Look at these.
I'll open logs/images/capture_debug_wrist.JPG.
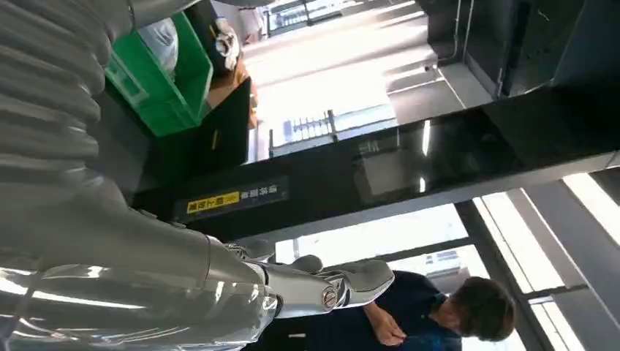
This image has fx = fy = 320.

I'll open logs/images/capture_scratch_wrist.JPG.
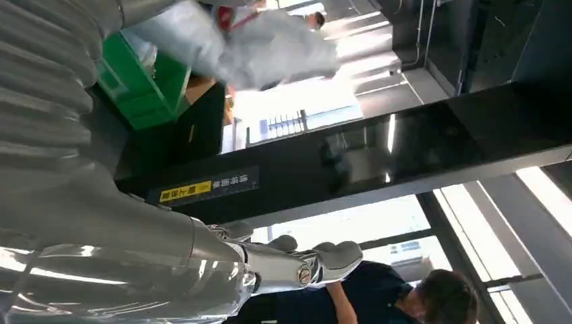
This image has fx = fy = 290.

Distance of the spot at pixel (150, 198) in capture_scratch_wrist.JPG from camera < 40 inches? yes
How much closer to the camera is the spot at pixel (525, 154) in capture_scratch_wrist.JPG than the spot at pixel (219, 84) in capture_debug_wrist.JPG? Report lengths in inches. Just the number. 25.5
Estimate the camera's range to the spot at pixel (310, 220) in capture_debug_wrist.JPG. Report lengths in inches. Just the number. 16.4
